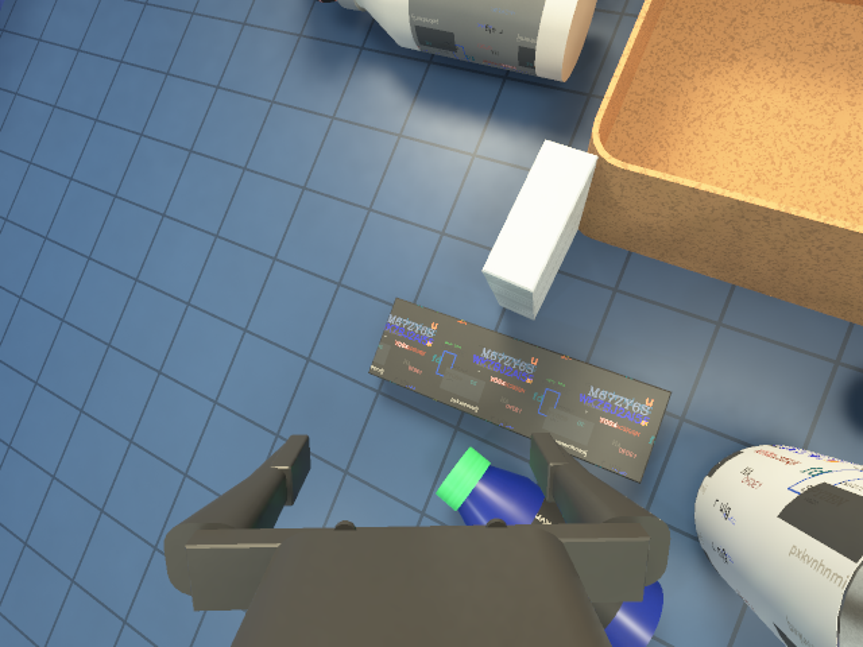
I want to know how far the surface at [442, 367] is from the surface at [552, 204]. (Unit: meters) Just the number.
0.106
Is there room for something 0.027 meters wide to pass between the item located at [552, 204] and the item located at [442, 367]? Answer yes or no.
No.
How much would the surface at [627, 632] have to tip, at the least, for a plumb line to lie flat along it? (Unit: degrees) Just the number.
88
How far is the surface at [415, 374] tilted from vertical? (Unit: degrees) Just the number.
90
